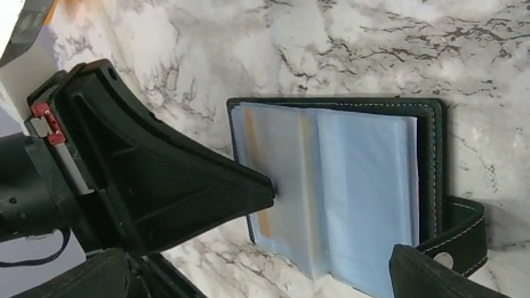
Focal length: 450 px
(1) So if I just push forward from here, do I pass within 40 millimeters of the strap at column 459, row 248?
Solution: no
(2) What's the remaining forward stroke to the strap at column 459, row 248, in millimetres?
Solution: 8 millimeters
